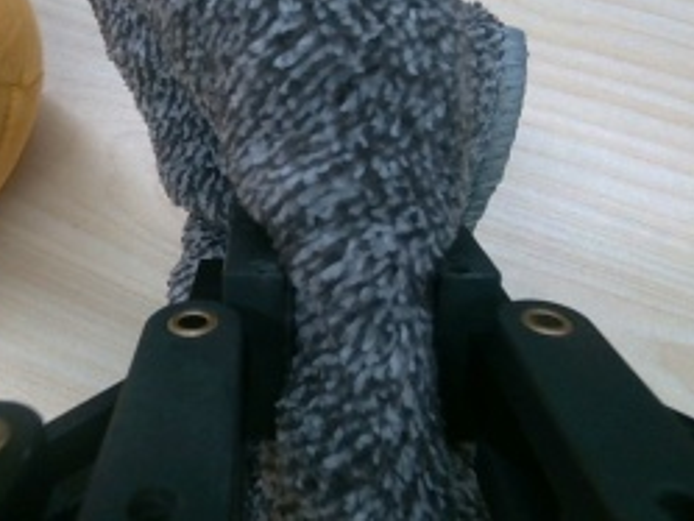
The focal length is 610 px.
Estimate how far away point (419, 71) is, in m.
0.07
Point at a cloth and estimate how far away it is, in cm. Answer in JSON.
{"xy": [305, 104], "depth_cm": 7.3}
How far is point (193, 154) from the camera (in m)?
0.09
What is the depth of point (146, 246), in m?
0.18
